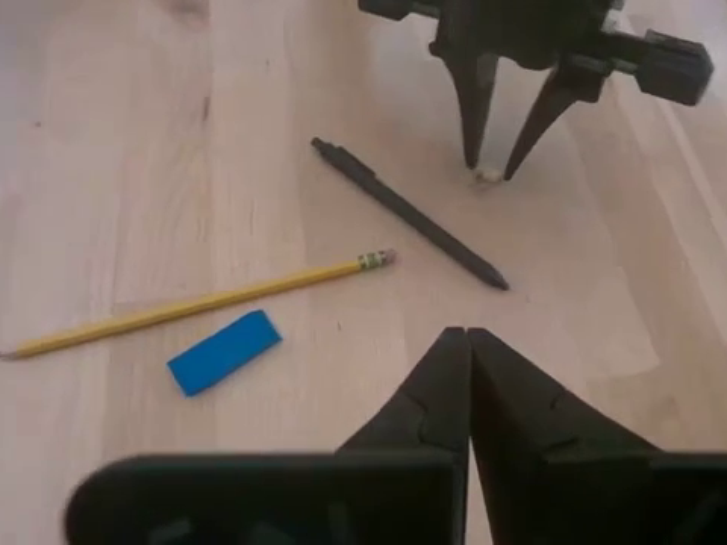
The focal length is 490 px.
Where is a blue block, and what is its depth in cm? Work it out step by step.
Pixel: (224, 351)
Edge pixels: (213, 334), (235, 371)
Size in pixels = sqrt((235 - 213)^2 + (371 - 334)^2) = 43 px
Actual size: about 2.1 cm
Depth = focal length * actual size / size in pixels = 490 * 2.1 / 43 = 23.9 cm
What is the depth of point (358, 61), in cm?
33.7
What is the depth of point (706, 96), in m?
0.385
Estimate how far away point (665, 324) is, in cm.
28.8
